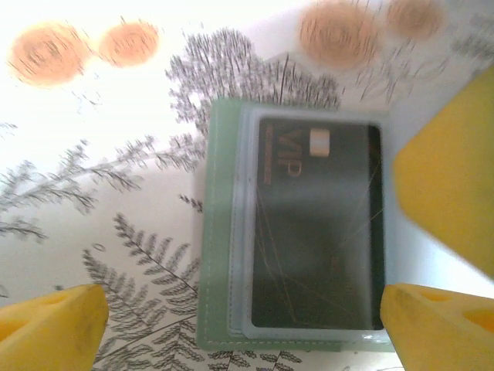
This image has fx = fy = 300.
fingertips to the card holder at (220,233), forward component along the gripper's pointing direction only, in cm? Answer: 3.3 cm.
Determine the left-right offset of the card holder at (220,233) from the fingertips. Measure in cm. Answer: 1.4 cm left.
